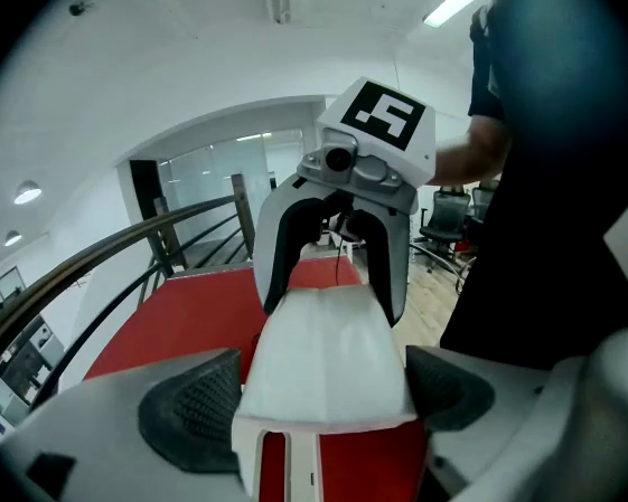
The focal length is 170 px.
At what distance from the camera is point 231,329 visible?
36.2cm

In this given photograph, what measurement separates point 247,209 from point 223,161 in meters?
2.499

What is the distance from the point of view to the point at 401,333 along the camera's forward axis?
1119 millimetres

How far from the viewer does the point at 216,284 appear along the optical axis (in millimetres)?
563

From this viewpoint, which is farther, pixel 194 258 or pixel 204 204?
pixel 194 258

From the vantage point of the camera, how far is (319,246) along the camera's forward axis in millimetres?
2953

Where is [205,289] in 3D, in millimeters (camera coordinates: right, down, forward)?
(-392, 131, 543)

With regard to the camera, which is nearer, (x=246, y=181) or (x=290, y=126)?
(x=290, y=126)

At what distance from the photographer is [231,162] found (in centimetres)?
378.8

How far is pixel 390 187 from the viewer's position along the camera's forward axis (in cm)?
12.0

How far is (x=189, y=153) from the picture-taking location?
11.594 ft

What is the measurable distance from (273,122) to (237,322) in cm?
436.2

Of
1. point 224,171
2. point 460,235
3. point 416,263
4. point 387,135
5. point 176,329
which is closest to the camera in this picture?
point 387,135

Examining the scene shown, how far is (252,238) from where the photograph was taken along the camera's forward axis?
8.061ft

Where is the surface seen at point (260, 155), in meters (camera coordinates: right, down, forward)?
(-1.332, -2.342, 3.808)

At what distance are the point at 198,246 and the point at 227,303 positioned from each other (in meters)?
4.635

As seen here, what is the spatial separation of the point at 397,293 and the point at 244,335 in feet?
1.171
